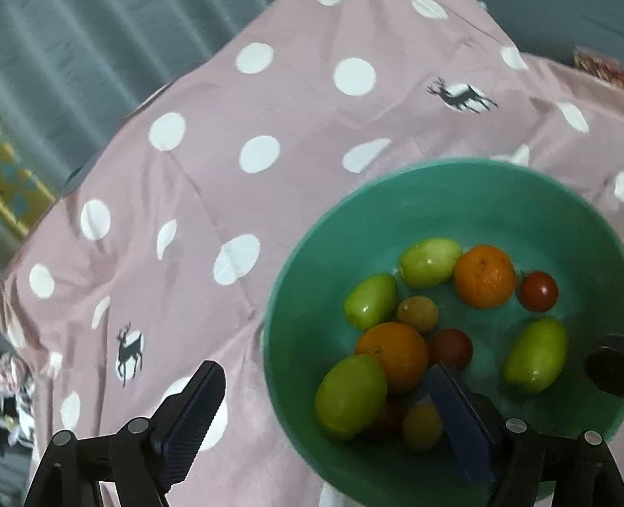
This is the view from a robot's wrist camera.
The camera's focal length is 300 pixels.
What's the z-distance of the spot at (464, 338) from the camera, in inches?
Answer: 6.3 in
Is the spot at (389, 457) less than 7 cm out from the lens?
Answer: No
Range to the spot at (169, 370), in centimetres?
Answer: 27.7 cm
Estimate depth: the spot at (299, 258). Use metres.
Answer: 0.190 m
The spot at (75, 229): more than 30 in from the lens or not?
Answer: No
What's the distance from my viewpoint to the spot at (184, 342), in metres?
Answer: 0.294 m
